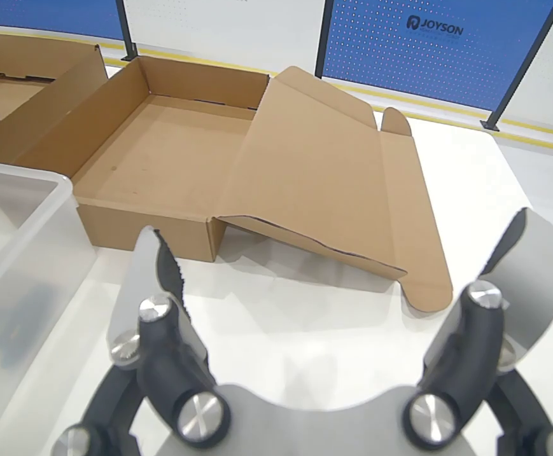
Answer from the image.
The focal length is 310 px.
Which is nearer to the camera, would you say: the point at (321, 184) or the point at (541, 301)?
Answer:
the point at (541, 301)
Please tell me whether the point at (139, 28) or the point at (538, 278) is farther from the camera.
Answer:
the point at (139, 28)
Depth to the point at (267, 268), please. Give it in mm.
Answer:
327 mm
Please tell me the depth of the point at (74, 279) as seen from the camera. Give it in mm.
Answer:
299 mm
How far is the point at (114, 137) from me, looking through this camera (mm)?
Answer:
456 mm
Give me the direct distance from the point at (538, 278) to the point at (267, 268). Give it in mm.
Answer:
267 mm
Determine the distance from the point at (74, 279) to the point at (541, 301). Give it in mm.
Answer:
341 mm
